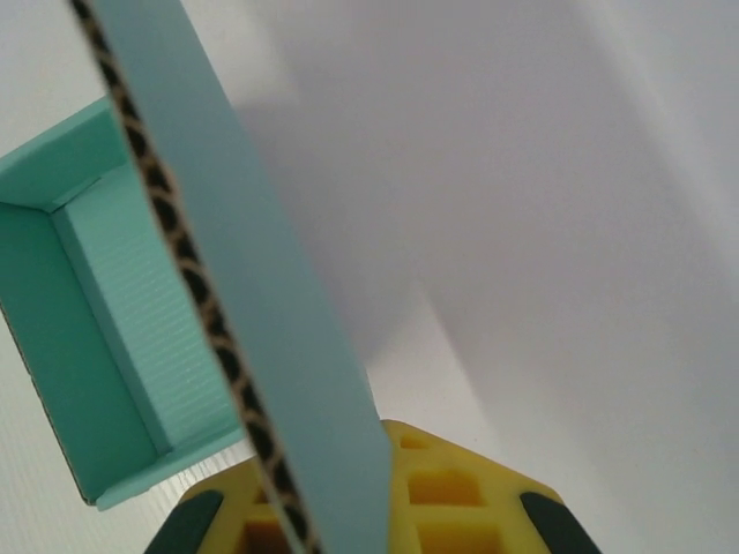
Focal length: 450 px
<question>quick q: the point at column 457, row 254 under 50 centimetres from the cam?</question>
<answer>Yes.</answer>
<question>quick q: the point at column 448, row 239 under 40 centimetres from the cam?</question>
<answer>Yes.</answer>
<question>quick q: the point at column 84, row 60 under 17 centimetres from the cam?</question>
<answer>No.</answer>
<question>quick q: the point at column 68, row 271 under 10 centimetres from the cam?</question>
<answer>No.</answer>
